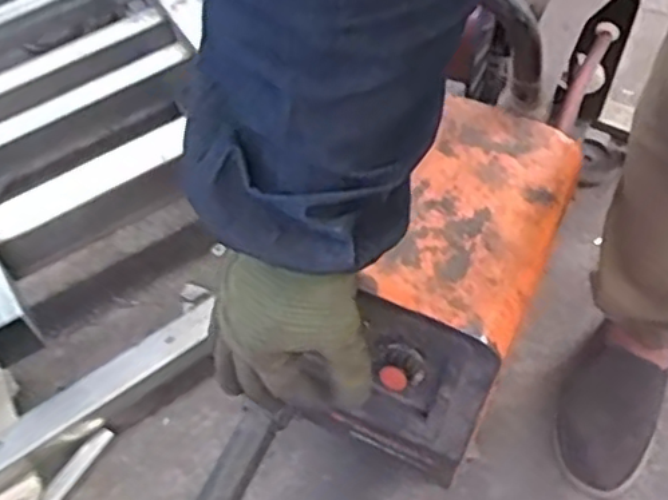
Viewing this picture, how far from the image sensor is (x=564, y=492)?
789 millimetres

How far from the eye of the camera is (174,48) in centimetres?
96.8

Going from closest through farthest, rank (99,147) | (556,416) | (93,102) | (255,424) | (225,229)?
(225,229), (255,424), (556,416), (93,102), (99,147)

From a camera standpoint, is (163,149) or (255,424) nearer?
(255,424)

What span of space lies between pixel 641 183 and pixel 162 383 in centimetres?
52.8

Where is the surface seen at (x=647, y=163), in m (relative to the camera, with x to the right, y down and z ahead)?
(0.237, -0.065, 0.590)

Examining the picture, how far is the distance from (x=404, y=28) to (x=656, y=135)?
30.1 cm

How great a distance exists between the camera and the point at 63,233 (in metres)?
0.858

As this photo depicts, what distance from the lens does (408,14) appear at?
33.9 centimetres

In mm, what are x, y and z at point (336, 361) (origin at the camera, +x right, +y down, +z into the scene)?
(2, 73, 513)

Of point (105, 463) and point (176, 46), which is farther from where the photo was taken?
point (176, 46)

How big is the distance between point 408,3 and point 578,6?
0.455 metres

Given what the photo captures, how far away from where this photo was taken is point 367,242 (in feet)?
1.434

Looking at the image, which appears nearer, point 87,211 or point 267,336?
point 267,336

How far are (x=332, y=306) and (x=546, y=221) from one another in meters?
0.222

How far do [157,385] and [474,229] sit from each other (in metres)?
0.417

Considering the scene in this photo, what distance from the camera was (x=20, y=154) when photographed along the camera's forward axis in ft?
3.149

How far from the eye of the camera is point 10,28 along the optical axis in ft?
3.391

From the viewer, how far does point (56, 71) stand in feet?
3.195

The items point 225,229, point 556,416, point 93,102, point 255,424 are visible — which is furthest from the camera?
point 93,102

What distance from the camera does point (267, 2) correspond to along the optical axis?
0.336 meters

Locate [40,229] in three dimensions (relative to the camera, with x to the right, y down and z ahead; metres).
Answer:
(-0.310, -0.022, 0.841)

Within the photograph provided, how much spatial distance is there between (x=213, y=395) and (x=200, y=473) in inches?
3.35
